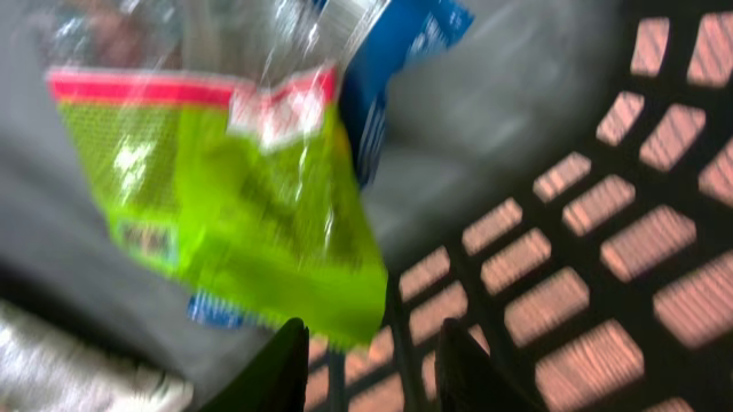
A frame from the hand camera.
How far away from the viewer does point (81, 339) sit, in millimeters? About 202mm
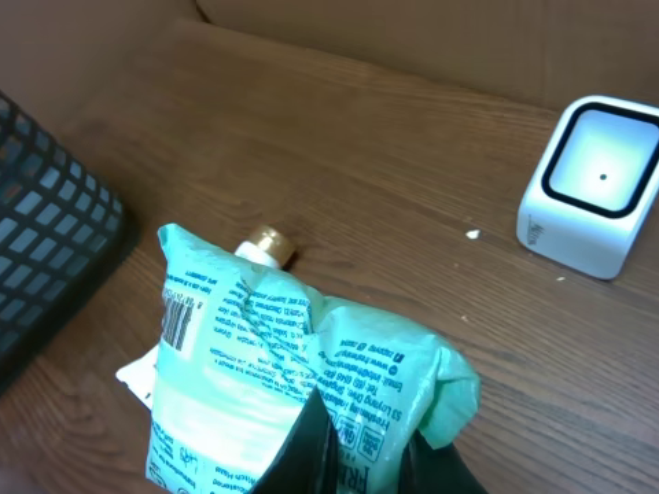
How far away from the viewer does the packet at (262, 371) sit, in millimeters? About 98mm
